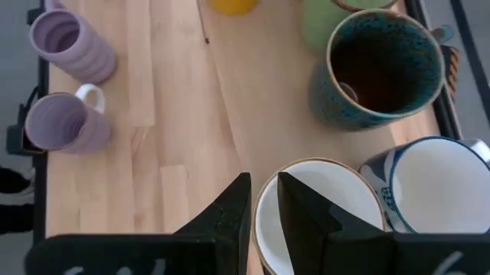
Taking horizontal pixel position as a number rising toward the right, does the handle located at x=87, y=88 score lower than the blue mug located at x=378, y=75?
yes
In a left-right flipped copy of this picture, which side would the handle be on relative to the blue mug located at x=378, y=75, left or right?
right
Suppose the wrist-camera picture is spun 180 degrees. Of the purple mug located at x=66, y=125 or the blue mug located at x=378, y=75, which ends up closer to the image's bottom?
the blue mug
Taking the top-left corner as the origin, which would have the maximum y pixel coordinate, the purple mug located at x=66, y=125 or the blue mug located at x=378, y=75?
the purple mug
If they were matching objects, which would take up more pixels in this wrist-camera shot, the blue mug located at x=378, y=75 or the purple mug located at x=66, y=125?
the blue mug
